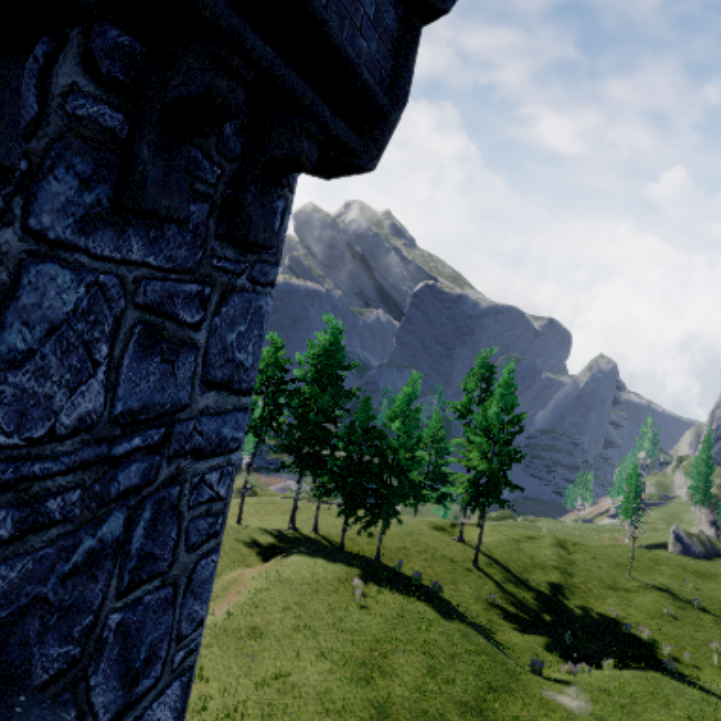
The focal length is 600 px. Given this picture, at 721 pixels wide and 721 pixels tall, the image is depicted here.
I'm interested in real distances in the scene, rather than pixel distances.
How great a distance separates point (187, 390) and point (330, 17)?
2.36 metres

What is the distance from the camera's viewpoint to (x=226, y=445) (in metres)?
4.53

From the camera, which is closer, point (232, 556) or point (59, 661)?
point (59, 661)

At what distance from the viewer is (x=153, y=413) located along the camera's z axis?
3594 millimetres

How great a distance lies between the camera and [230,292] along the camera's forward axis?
403 cm

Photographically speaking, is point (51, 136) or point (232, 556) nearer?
point (51, 136)

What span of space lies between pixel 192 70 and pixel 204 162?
750mm

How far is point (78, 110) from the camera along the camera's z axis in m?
2.51

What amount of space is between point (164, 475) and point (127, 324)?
1097 millimetres

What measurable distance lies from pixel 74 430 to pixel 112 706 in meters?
1.90

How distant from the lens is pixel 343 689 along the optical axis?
2255 centimetres

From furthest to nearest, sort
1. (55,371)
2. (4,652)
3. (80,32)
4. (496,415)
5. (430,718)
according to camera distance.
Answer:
(496,415)
(430,718)
(4,652)
(55,371)
(80,32)

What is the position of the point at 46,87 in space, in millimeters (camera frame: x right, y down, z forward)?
(-1215, -1077, 2339)

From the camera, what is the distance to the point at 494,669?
1025 inches

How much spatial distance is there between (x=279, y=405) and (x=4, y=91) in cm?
3981

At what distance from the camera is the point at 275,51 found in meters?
3.13

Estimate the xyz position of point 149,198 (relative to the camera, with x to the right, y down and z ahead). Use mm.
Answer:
(-951, -760, 2778)

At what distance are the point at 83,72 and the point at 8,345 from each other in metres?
1.15

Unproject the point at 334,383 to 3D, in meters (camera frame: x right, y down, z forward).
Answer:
(-1.50, 1.11, 39.81)

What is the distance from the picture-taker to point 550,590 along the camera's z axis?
131 ft

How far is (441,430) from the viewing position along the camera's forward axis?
191ft

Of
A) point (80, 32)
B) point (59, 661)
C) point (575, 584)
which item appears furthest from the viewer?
point (575, 584)

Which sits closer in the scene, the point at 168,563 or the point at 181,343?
the point at 181,343
